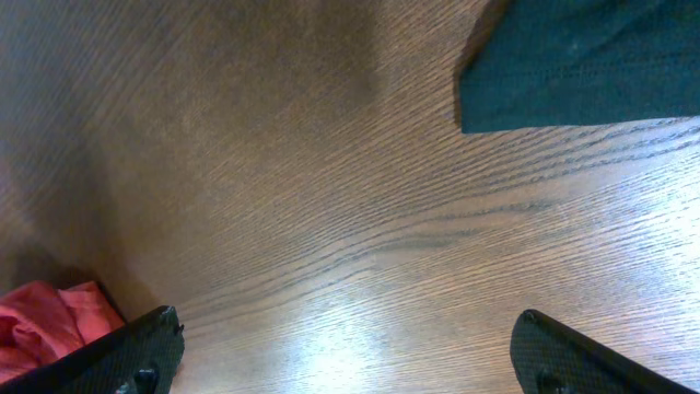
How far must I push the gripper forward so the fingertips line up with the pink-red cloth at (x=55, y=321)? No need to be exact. The axial distance from the jaws to the pink-red cloth at (x=55, y=321) is 6 in.
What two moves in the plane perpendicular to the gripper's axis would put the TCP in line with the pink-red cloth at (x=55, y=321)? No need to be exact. In the gripper's frame, pointing the fingers straight at the pink-red cloth at (x=55, y=321) calls for a shift of 10 in left and 6 in down.
